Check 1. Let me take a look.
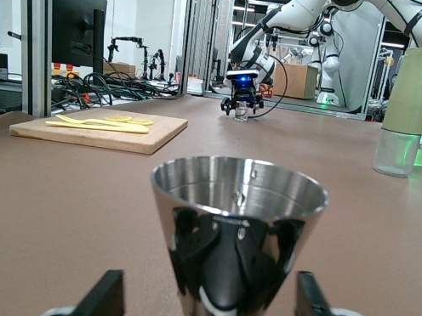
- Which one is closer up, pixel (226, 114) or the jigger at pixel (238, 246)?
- the jigger at pixel (238, 246)
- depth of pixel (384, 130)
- 61.8 cm
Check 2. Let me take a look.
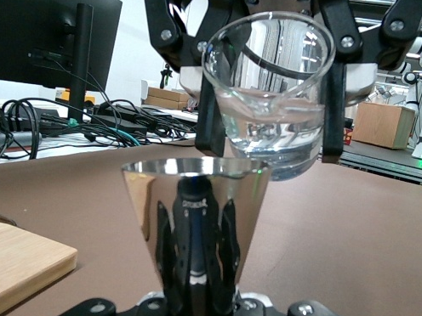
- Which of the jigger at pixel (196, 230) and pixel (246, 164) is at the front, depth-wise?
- the jigger at pixel (196, 230)
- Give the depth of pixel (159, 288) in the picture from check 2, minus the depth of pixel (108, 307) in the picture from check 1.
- 14.0 cm
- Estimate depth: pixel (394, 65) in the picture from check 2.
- 16.2 cm
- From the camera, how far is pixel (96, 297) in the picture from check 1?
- 12.9 cm
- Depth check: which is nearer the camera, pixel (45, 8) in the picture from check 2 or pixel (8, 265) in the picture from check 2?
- pixel (8, 265) in the picture from check 2
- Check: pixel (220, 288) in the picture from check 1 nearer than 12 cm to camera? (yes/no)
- yes
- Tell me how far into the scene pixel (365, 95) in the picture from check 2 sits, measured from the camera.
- 15.3 cm
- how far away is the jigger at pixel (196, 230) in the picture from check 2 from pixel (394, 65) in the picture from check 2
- 14.0 cm
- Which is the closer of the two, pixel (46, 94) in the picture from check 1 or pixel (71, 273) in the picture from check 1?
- pixel (71, 273) in the picture from check 1
